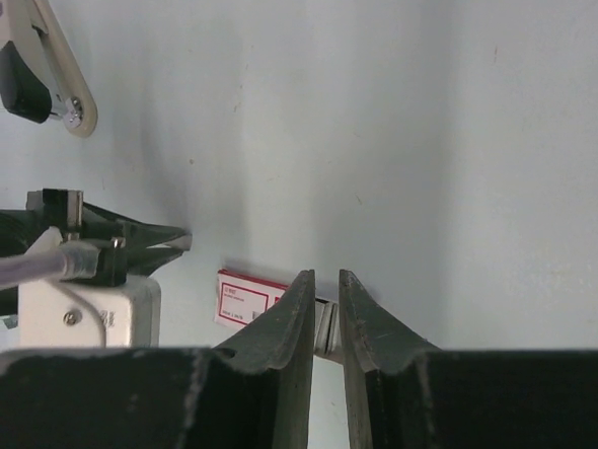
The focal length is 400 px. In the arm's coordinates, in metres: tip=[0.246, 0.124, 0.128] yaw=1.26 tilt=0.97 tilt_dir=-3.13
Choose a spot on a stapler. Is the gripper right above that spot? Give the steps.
Stapler: at (44, 87)
Spot straight below the gripper: (403, 260)
Offset right in the image ≈ -0.291 m
Offset up in the image ≈ 0.141 m
Image right, in the arm's axes = (cos(yaw), sin(yaw)) = (cos(1.26), sin(1.26)) = (0.306, 0.952)
Image up, in the arm's axes = (-sin(yaw), cos(yaw)) = (-0.952, 0.306)
Move = offset right × image right + offset up × image up = -0.291 × (0.306, 0.952) + 0.141 × (-0.952, 0.306) = (-0.223, -0.234) m
Goal = tip + move = (0.246, 0.124) + (-0.223, -0.234) = (0.023, -0.110) m
Distance to move = √((-0.223)² + (-0.234)²) = 0.323 m
Lined up (within 0.02 m)? 0.323 ≥ 0.02, so no
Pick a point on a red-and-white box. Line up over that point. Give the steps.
Red-and-white box: at (246, 296)
Spot straight below the gripper: (403, 260)
Offset right in the image ≈ -0.114 m
Offset up in the image ≈ -0.029 m
Image right, in the arm's axes = (cos(yaw), sin(yaw)) = (cos(1.26), sin(1.26)) = (0.306, 0.952)
Image up, in the arm's axes = (-sin(yaw), cos(yaw)) = (-0.952, 0.306)
Move = offset right × image right + offset up × image up = -0.114 × (0.306, 0.952) + (-0.029) × (-0.952, 0.306) = (-0.007, -0.117) m
Goal = tip + move = (0.246, 0.124) + (-0.007, -0.117) = (0.239, 0.007) m
Distance to move = √((-0.007)² + (-0.117)²) = 0.117 m
Lined up already (within 0.02 m)? 0.117 ≥ 0.02, so no
